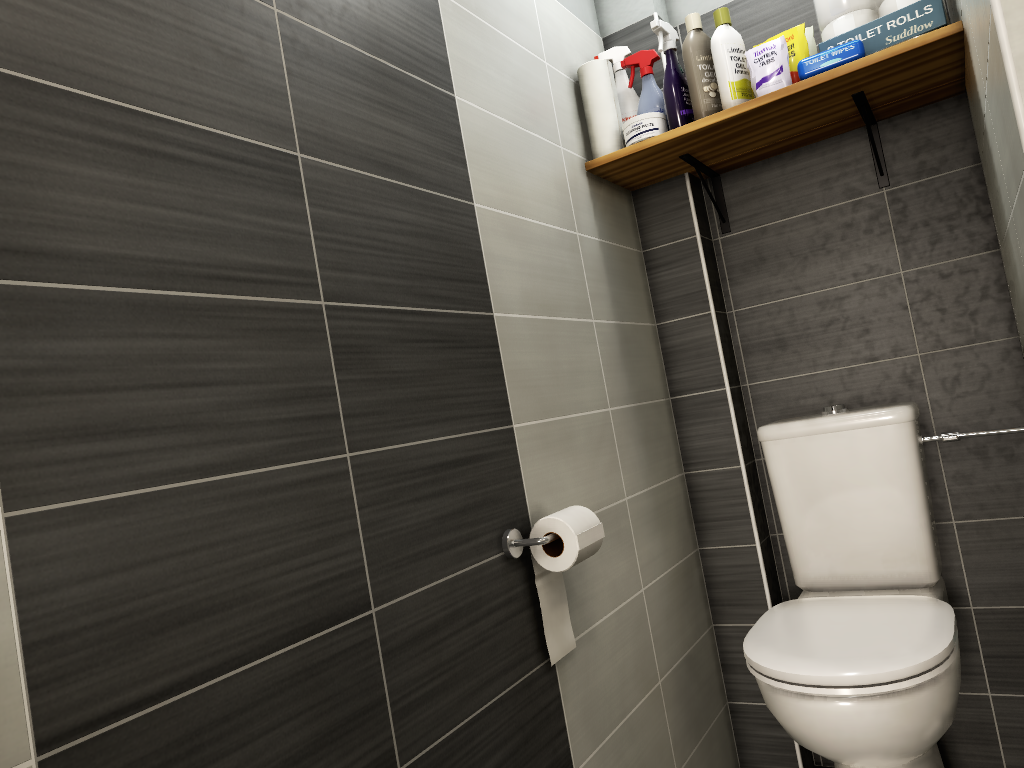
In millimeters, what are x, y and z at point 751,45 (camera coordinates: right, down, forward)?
(622, -880, 1925)

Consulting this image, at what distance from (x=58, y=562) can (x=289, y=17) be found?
2.469 ft

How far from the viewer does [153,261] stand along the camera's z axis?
30.29 inches

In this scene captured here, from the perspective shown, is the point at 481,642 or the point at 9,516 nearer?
the point at 9,516

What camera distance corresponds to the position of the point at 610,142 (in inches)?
68.65

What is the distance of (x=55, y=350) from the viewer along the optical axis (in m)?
0.671

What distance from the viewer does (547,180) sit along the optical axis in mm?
1582

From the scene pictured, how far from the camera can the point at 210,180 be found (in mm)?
848

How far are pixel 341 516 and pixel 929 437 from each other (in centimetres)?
141.4

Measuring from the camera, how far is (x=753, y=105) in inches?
61.01

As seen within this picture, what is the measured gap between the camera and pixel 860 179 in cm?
180.4

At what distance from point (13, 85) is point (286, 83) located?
359 millimetres

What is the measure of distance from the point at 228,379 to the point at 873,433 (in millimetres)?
1378

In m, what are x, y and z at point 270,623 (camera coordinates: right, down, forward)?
(-0.264, 0.262, 0.809)

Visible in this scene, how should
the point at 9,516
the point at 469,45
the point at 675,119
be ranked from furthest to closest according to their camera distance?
the point at 675,119
the point at 469,45
the point at 9,516

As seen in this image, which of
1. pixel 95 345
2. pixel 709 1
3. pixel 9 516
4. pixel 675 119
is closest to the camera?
pixel 9 516

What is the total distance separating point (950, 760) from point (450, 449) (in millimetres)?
1519

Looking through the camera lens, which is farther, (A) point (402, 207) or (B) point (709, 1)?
(B) point (709, 1)

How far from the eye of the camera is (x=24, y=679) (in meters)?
0.605

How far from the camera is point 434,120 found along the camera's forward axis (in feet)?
4.128

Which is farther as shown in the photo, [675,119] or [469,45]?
[675,119]

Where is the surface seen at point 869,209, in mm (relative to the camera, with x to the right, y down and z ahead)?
(867, -423, 1796)

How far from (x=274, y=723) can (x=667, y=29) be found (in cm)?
160.1
